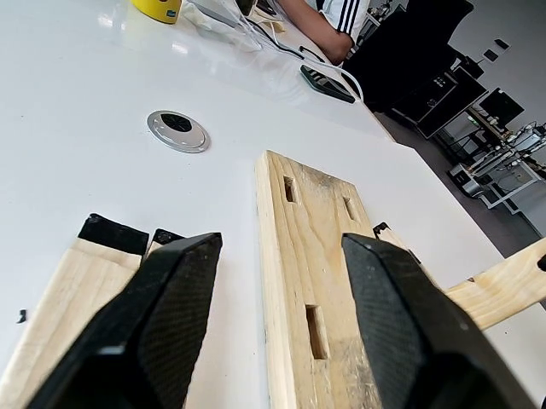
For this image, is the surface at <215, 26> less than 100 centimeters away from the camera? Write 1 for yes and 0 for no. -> 1
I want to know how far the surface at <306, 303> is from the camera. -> 18.3 centimeters
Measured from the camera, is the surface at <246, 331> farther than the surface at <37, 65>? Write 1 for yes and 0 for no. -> 0
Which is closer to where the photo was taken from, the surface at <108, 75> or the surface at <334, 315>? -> the surface at <334, 315>
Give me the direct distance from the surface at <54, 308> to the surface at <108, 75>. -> 24.4 centimeters
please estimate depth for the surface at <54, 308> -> 12.2 centimeters
